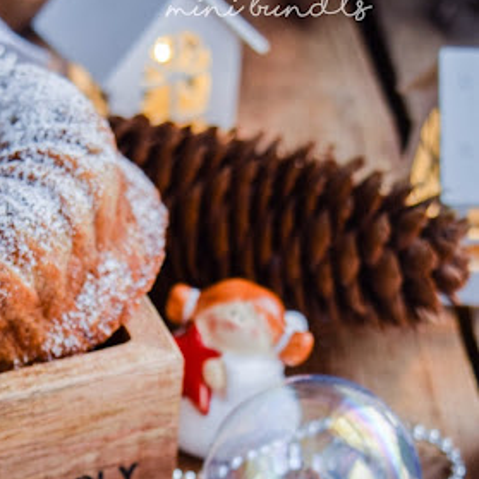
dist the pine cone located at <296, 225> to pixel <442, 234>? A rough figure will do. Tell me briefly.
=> The distance separating the pine cone located at <296, 225> and pixel <442, 234> is roughly 4 cm.
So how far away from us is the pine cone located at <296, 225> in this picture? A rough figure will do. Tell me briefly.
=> The estimated depth of the pine cone located at <296, 225> from the camera is 45 cm.
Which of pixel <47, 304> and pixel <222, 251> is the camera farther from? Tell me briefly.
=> When pixel <47, 304> and pixel <222, 251> are compared by camera distance, the farther is pixel <222, 251>.
